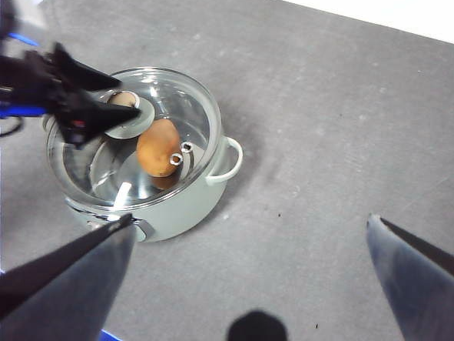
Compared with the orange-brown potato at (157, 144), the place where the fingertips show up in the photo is lower.
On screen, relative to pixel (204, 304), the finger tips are higher.
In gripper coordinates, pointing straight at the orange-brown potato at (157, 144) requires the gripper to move down.
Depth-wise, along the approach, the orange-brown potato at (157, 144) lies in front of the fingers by 14in.
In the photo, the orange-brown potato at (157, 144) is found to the left of the gripper.
